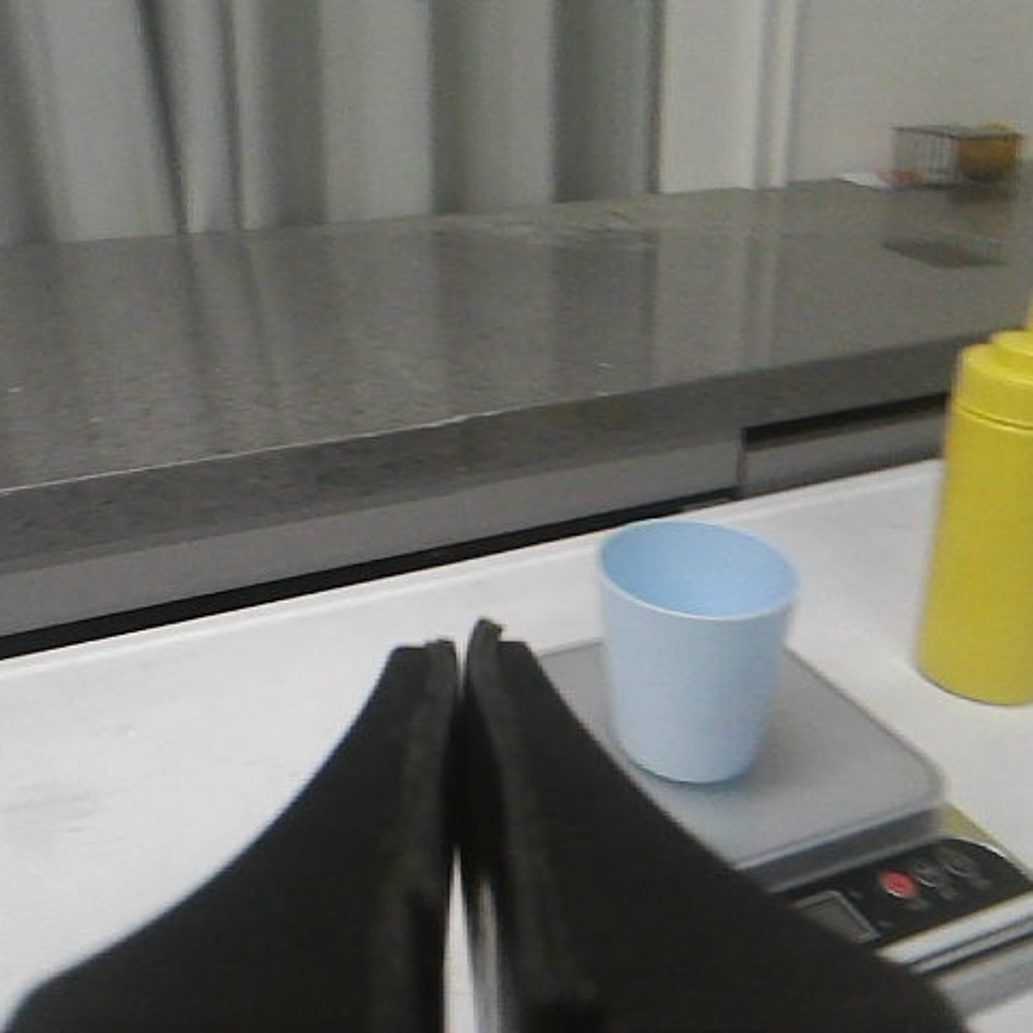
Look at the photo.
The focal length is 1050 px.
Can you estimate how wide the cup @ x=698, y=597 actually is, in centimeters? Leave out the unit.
6.4
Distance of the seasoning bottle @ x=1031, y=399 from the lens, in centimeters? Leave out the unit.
47.1
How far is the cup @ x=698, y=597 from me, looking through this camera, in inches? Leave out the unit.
17.4
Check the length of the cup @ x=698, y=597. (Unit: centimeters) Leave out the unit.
10.1
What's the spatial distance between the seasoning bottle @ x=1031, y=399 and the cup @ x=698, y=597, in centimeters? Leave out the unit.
17.8
